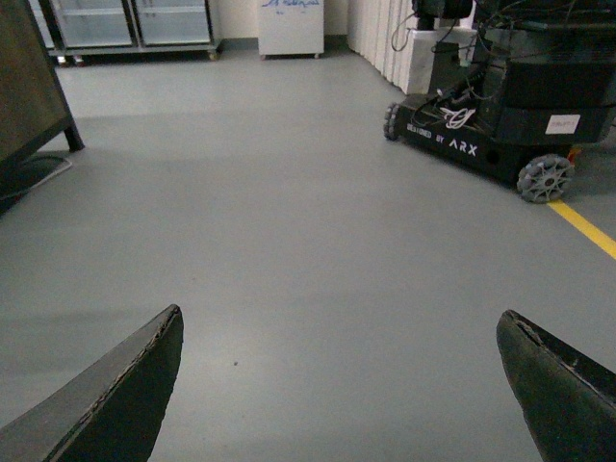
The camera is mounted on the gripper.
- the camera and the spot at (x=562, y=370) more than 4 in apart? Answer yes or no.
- No
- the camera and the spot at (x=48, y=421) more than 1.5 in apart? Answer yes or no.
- Yes
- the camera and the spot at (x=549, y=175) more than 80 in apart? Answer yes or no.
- No
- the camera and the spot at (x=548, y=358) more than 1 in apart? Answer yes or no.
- Yes
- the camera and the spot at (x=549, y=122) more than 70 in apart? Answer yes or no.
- No
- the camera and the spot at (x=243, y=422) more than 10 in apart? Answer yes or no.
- Yes
